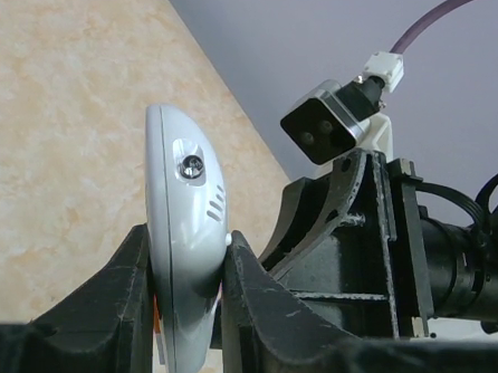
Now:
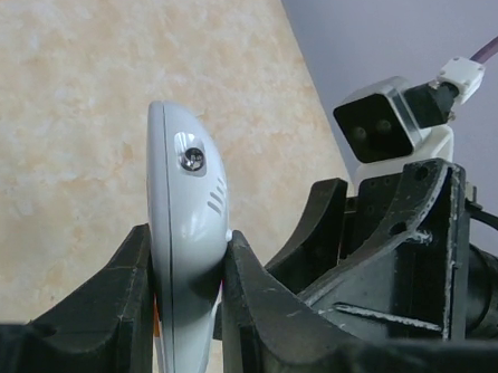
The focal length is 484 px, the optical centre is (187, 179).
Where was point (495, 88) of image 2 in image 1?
[405, 83]
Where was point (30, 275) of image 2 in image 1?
out of view
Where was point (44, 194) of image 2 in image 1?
out of view
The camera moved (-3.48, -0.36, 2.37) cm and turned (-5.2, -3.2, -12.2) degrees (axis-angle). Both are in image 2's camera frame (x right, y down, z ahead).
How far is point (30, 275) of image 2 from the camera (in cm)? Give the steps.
Match in image 1: out of view, so can't triangulate
Estimated depth ≈ 42.4 cm
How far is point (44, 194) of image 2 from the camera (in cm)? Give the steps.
Match in image 1: out of view, so can't triangulate
Estimated depth ≈ 45.5 cm
